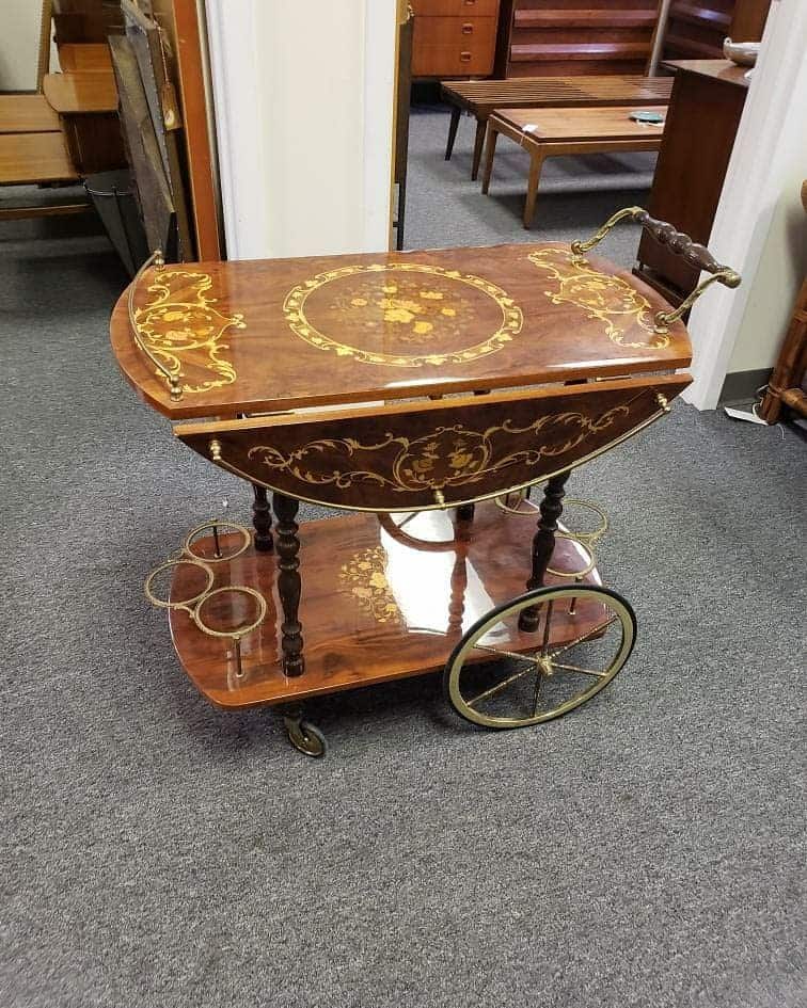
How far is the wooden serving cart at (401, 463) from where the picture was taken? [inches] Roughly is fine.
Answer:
59 in
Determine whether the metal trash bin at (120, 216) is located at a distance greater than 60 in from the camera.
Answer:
Yes
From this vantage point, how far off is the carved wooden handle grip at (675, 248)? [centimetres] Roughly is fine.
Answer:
160 cm
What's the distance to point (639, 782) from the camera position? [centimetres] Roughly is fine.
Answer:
171 cm
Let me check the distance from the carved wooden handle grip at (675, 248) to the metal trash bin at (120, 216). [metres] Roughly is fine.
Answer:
1.57 m
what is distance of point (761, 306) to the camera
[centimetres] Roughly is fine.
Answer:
246 cm
